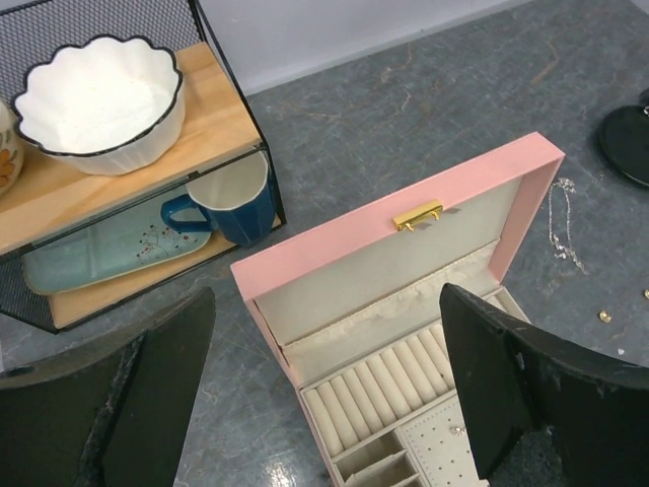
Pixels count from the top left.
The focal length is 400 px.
To get to the gold clasp, must the blue mug move right or left in the picture?
A) left
B) right
B) right
The teal plate at [132, 240] is where the pink jewellery box at [341, 298] has to end up. Which way does it move, left or right?
A) right
B) left
B) left
Does the pink jewellery box at [341, 298] need to move down or up in the image so that it reaches the gold clasp?
A) up
B) down
A) up
